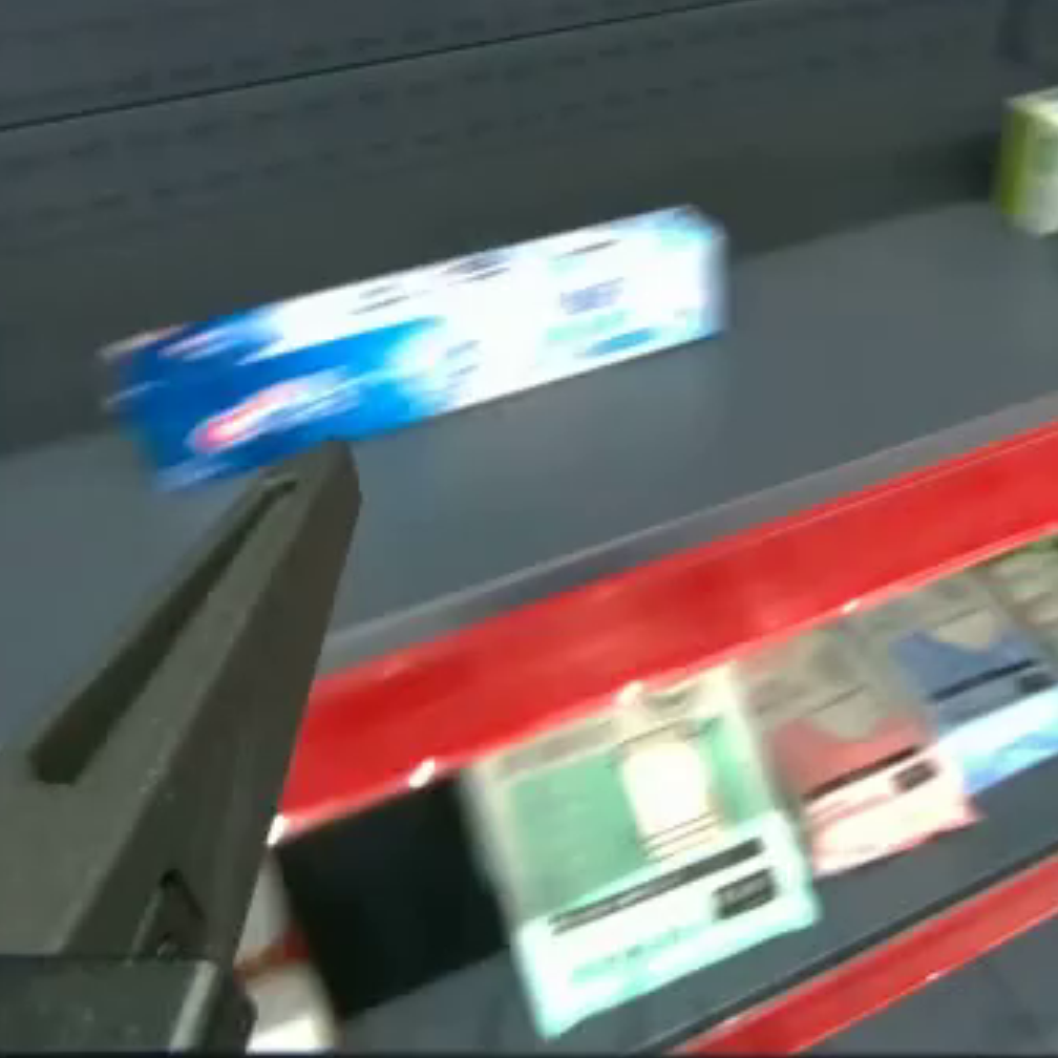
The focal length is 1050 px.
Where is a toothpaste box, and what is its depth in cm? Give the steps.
Location: (382, 351)
Edges: (128, 418), (724, 270)
Size in the image = sqrt((724 - 128)^2 + (418 - 270)^2) = 614 px
Real size: about 20.9 cm
Depth = focal length * real size / size in the image = 1050 * 20.9 / 614 = 35.7 cm
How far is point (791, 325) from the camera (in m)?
0.413
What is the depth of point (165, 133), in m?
0.478
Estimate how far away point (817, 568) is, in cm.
34.3
